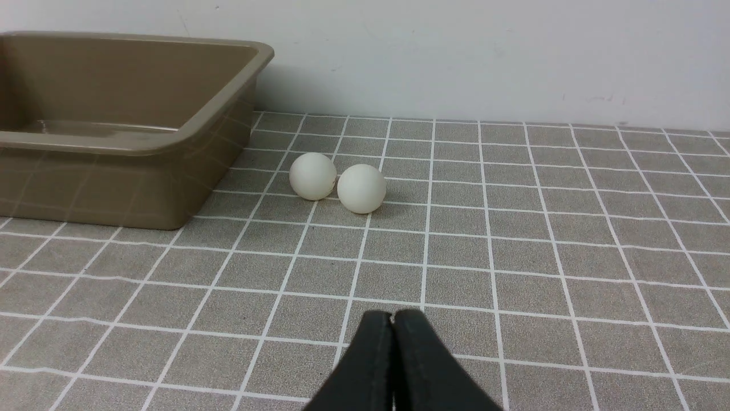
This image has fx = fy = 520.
Distance of the surface at (205, 307) from the lens?
Options: 19 in | 27 in | 14 in
Answer: 14 in
depth from camera for the surface at (595, 354)
Options: 12 in | 24 in
Answer: 12 in
How far does the surface at (487, 382) lie from the point of view of this shot?
Options: 12 in | 18 in | 8 in
Answer: 12 in
Now determine: the surface at (658, 138) or the surface at (344, 218), which is farther from the camera?
Options: the surface at (658, 138) | the surface at (344, 218)
Answer: the surface at (658, 138)
What's the z-distance of the surface at (636, 115) from the camera?
Options: 51 in | 22 in | 77 in | 33 in
Answer: 22 in
How far is the surface at (304, 238) from where the picture was taken?
Options: 9 in | 16 in
Answer: 16 in
